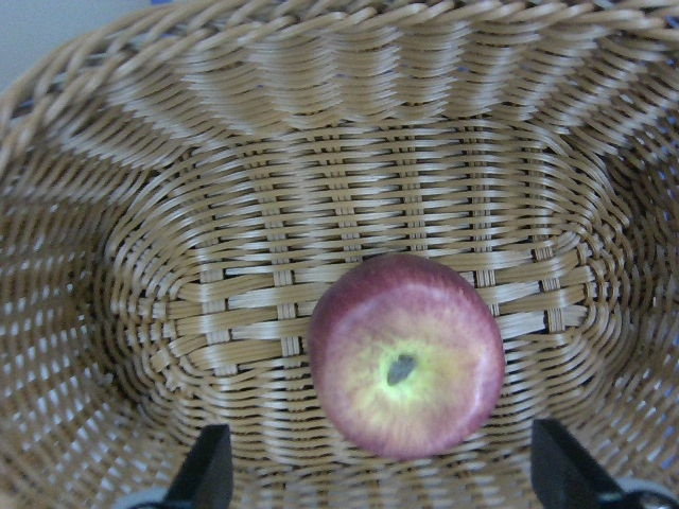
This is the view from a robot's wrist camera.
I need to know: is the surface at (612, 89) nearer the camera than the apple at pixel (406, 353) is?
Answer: No.
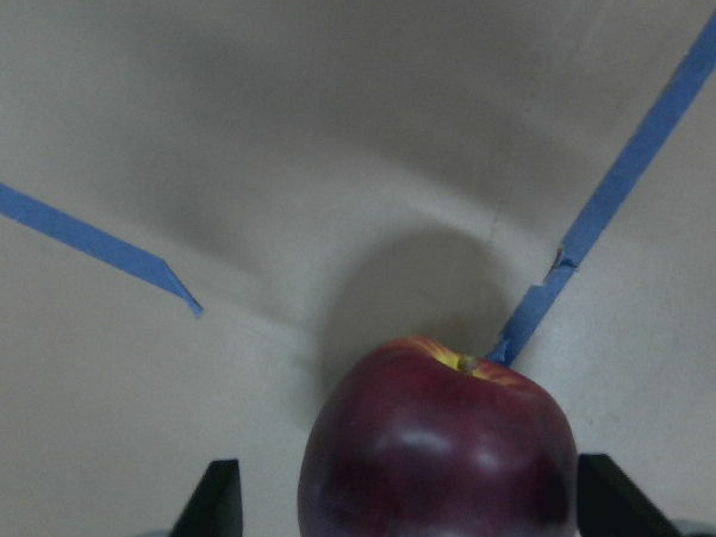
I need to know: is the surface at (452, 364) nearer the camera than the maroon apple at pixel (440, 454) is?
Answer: No.
